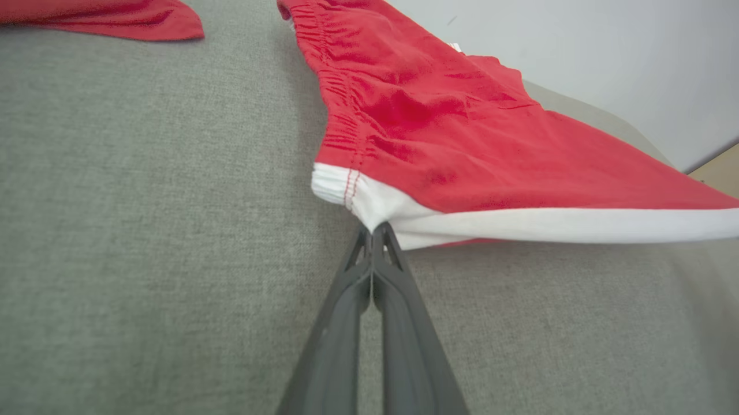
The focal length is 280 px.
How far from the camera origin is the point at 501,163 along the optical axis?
0.573ft

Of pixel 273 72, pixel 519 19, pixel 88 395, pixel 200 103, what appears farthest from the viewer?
pixel 519 19

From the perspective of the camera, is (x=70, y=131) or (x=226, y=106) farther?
(x=226, y=106)

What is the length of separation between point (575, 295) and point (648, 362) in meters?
0.065

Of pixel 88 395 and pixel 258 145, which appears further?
pixel 258 145

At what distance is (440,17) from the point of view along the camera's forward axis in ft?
1.523

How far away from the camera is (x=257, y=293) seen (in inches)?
4.04

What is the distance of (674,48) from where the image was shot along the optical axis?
0.576 meters

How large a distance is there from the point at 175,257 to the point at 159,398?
4.3 centimetres

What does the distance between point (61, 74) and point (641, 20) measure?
2.762ft

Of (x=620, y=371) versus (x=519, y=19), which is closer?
(x=620, y=371)

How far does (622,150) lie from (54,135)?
1.065 feet

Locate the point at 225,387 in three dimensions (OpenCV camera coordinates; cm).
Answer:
(-4.5, 5.9, 8.7)

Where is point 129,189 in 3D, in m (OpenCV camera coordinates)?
(-0.091, -0.004, 0.106)

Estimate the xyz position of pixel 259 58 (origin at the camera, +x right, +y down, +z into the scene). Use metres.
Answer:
(-0.069, -0.090, 0.179)

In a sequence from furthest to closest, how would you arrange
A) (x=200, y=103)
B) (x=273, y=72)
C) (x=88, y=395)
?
(x=273, y=72) → (x=200, y=103) → (x=88, y=395)

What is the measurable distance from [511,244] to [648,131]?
101.2 centimetres

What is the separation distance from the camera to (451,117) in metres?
0.187

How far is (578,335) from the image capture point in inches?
5.84

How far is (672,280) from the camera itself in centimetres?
21.4

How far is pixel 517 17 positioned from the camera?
0.483 m

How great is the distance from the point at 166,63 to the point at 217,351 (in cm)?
15.0

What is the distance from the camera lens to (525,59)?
1.814ft
